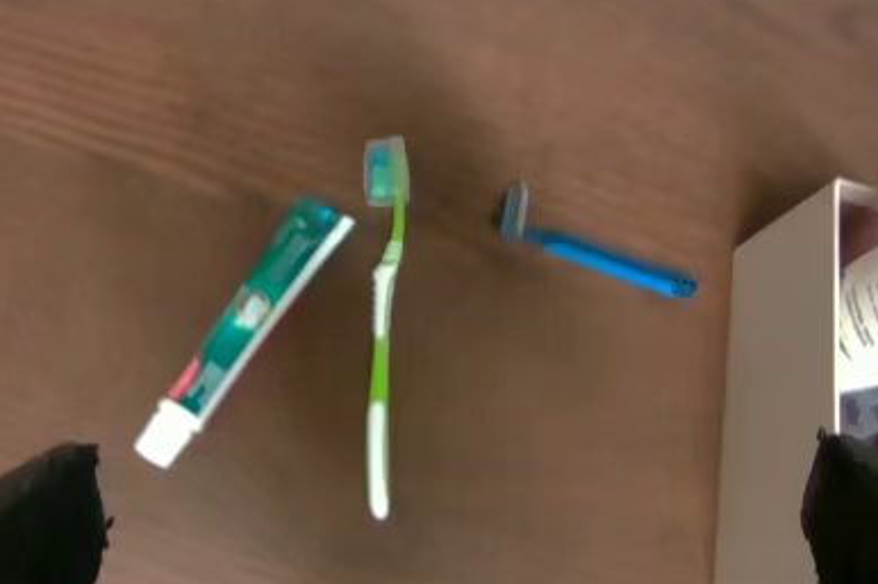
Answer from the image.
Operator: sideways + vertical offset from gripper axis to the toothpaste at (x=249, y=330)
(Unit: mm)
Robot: Left: 87 mm, then down: 122 mm
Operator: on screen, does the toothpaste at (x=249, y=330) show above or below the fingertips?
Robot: Above
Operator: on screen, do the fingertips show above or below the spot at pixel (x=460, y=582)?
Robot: Above
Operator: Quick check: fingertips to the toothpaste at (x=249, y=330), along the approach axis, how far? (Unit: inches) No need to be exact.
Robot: About 8 in
